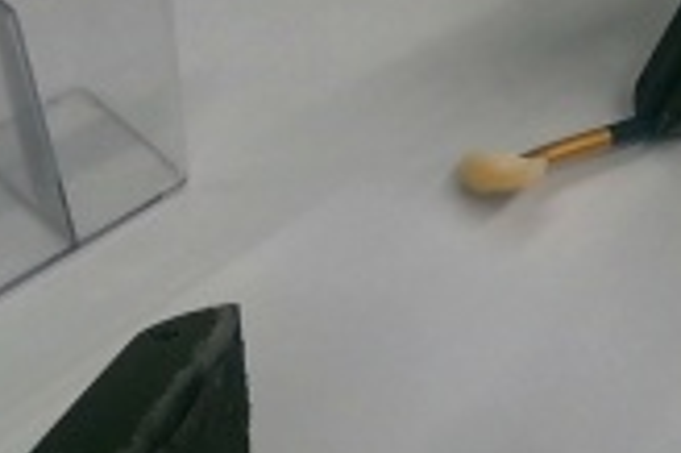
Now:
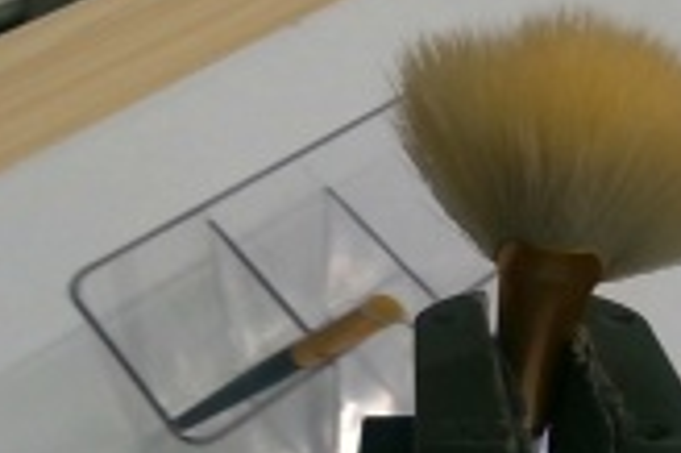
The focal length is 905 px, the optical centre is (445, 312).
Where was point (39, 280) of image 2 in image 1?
out of view
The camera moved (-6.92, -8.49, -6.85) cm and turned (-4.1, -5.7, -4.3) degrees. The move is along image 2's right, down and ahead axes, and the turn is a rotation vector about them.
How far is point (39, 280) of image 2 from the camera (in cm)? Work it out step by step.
Match in image 1: out of view, so can't triangulate
Estimated depth ~ 34.9 cm
